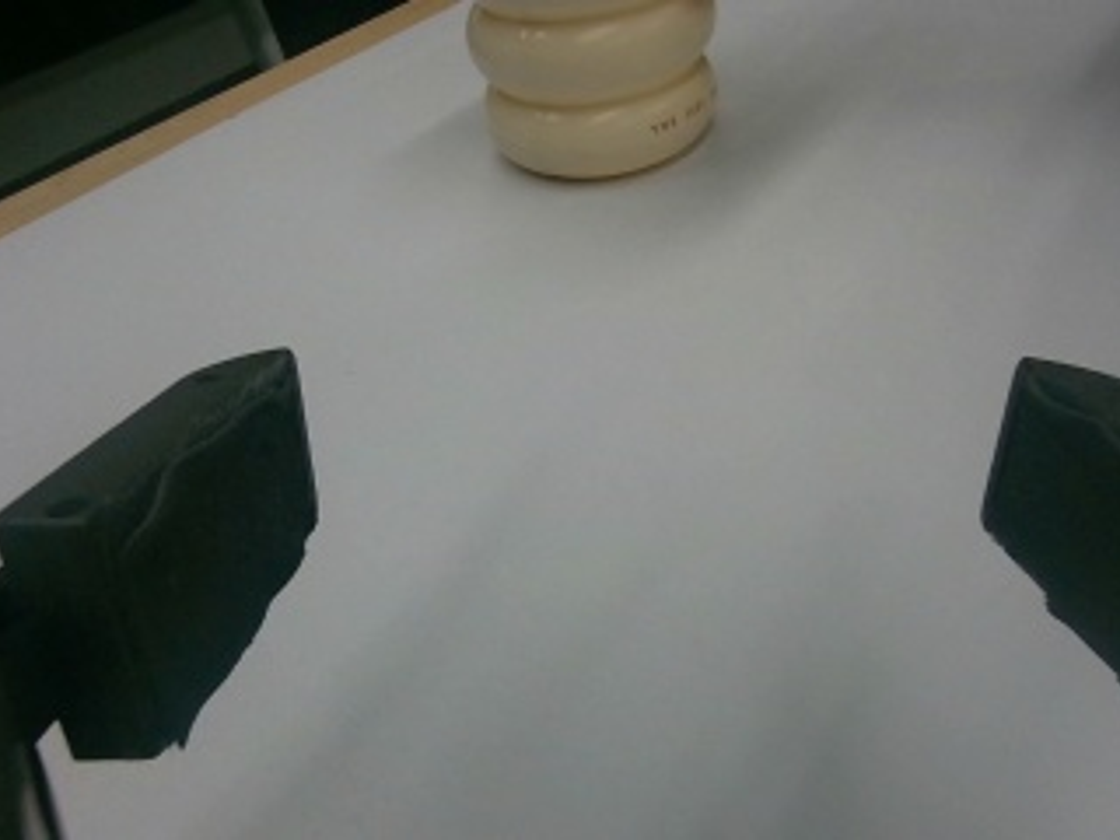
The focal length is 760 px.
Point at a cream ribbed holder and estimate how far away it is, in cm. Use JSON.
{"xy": [593, 64], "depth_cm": 28.6}
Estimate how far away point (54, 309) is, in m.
0.31
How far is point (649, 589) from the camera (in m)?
0.18
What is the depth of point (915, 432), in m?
0.21
